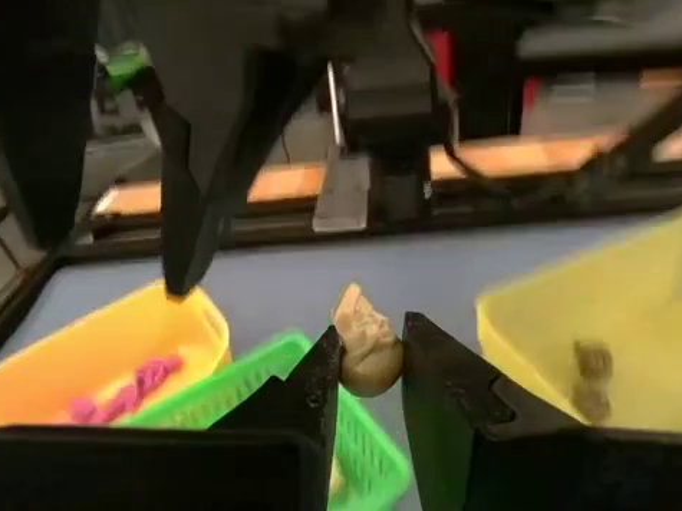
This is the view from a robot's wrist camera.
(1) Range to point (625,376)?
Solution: about 28.9 centimeters
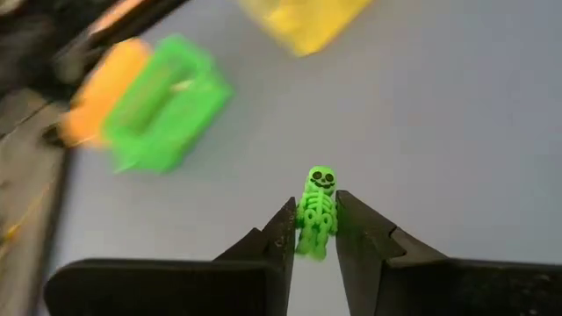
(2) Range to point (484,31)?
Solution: about 22.7 centimeters
